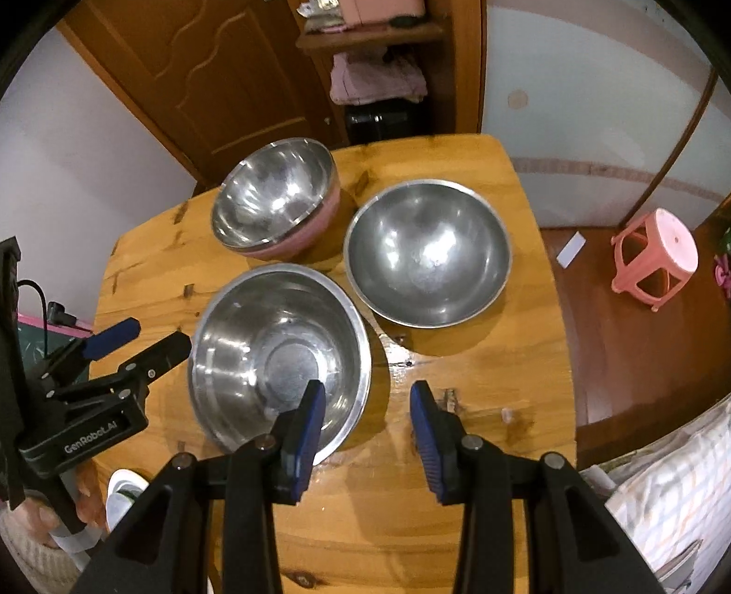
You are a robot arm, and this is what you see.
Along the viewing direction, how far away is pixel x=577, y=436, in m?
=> Pixel x=577, y=436 sits about 0.661 meters away.
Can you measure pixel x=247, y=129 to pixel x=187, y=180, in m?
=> About 0.466 meters, straight-line.
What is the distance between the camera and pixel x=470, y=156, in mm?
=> 270 millimeters, roughly.
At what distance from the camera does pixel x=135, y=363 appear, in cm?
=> Roughly 11.4 centimeters.
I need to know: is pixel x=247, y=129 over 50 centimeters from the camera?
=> yes
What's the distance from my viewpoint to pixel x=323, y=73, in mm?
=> The camera is 880 millimeters from pixel x=323, y=73.
